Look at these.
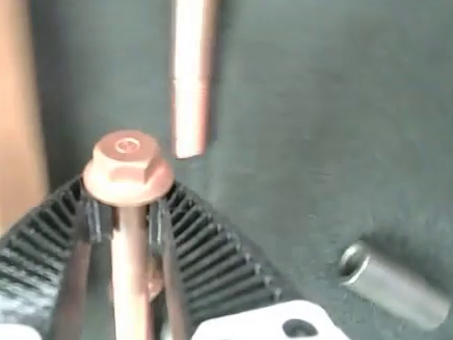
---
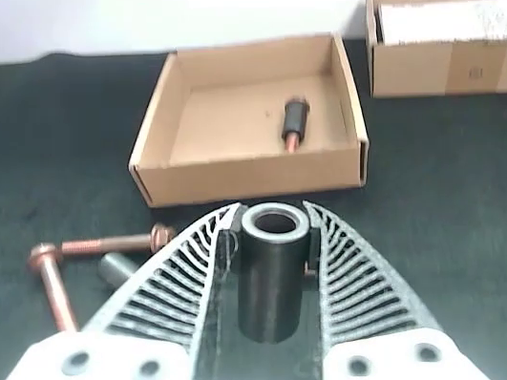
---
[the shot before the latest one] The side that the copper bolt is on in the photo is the left.
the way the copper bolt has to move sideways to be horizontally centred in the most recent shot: right.
